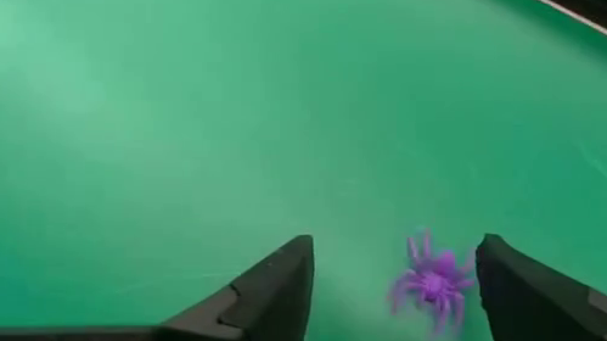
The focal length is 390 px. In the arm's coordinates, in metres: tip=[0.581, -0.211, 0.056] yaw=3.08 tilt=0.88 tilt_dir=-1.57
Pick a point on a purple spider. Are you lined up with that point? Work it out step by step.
Purple spider: pixel (433, 283)
Spot straight below the gripper: (398, 272)
Gap right in the picture ≈ 0.011 m
Gap up in the picture ≈ -0.003 m
Picture right, in the arm's axes = (cos(yaw), sin(yaw)) = (cos(3.08), sin(3.08)) = (-0.998, 0.062)
Picture up, in the arm's axes = (-sin(yaw), cos(yaw)) = (-0.062, -0.998)
Move = gap right · picture right + gap up · picture up = 0.011 · (-0.998, 0.062) + (-0.003) · (-0.062, -0.998) = (-0.011, 0.004) m
Goal = tip + move = (0.581, -0.211) + (-0.011, 0.004) = (0.570, -0.207) m
Distance to move = √((-0.011)² + 0.004²) = 0.012 m
Lined up (within 0.02 m)? 0.012 < 0.02, so yes
